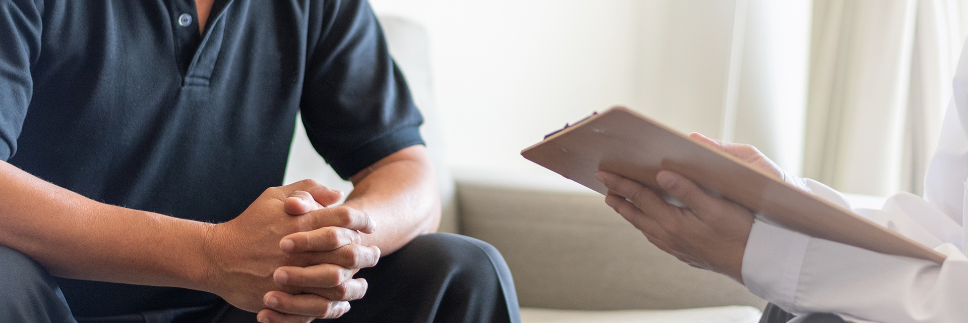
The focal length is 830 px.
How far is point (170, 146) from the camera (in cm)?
82.9
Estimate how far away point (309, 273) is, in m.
0.69
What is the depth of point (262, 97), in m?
0.89
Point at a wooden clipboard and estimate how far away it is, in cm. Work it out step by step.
Location: (710, 171)
Endpoints: (547, 136), (942, 255)
Apparent span = √((942 - 547)² + (255 - 136)²) = 413 px
Actual span ≈ 30.0 cm
Depth = focal length · actual span / apparent span = 830 · 30.0 / 413 = 60.3 cm
